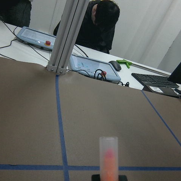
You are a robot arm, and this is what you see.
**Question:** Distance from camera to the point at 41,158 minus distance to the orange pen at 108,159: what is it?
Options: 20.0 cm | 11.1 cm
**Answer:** 20.0 cm

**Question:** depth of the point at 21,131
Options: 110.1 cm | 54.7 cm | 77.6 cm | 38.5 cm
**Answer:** 38.5 cm

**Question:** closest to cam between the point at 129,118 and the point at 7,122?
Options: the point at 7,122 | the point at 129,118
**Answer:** the point at 7,122

